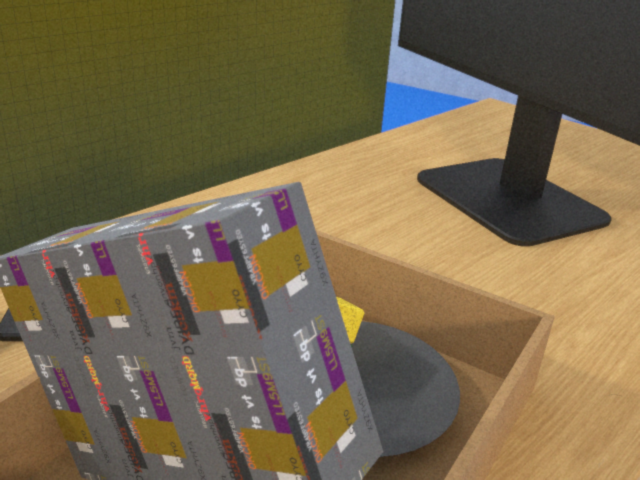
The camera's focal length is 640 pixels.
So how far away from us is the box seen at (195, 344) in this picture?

0.31 metres

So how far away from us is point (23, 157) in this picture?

0.93 metres

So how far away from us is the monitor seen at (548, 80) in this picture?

0.76 metres

